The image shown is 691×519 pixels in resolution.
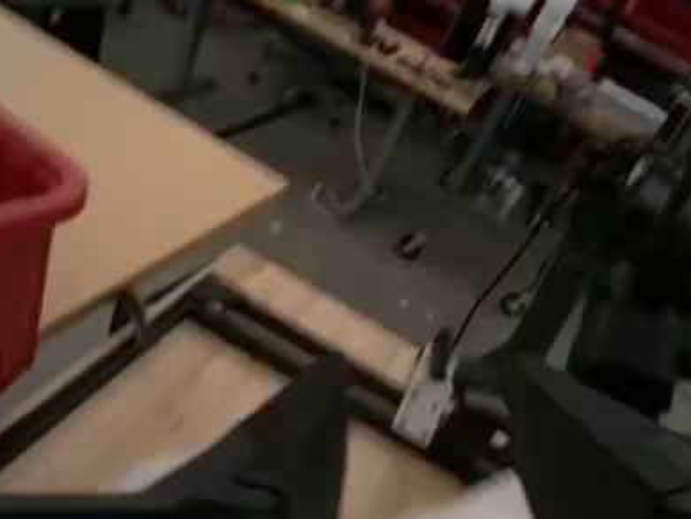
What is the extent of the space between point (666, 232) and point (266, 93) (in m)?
3.961

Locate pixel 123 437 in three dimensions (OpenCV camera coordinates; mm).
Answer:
(-212, 172, 561)

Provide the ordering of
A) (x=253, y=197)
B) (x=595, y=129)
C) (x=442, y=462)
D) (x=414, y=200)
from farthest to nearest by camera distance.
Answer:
(x=414, y=200) → (x=595, y=129) → (x=253, y=197) → (x=442, y=462)

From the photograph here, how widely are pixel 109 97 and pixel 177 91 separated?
2604 mm

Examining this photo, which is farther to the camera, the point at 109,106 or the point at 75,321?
the point at 109,106

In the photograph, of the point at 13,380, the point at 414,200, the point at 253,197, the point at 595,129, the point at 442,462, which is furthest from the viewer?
the point at 414,200

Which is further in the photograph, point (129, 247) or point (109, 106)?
point (109, 106)

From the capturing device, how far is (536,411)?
87mm

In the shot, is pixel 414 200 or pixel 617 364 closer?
pixel 617 364

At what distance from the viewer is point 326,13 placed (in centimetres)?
302.8

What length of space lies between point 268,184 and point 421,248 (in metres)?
2.237

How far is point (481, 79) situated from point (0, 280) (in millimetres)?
3074

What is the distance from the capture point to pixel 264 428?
7.4 cm

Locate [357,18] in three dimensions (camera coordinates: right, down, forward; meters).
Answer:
(0.067, -1.265, 3.088)

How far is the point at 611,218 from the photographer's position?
0.392 m

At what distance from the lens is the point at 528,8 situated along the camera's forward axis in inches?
101.26

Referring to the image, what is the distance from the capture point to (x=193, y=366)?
66.5 centimetres

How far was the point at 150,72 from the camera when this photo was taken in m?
3.601

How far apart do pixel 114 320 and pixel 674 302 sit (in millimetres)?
572

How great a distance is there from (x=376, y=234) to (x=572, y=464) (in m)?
3.069

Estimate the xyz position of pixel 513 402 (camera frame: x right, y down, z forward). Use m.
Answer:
(0.030, 0.025, 0.099)

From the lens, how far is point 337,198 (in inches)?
129.52

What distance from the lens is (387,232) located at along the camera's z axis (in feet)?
10.496
